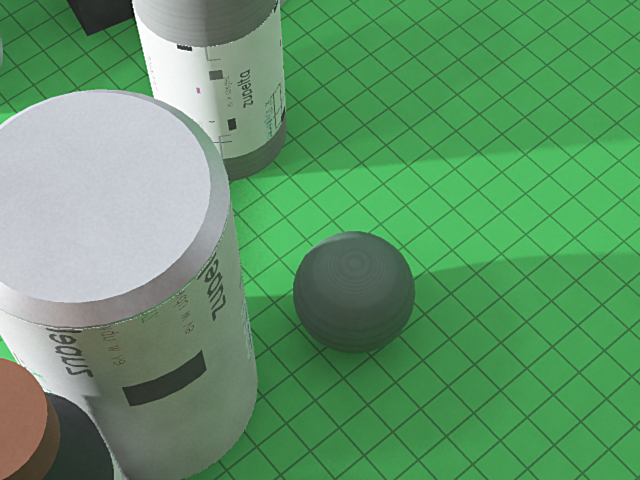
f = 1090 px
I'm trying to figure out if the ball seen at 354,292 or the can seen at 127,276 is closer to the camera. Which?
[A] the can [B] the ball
A
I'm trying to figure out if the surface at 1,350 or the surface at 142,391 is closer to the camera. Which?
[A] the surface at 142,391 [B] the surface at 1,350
A
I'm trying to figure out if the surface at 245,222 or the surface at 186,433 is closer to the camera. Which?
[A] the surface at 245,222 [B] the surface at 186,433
B
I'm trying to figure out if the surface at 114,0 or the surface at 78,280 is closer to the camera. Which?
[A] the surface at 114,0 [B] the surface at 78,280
B
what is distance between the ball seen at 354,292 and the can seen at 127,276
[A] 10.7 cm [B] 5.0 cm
A
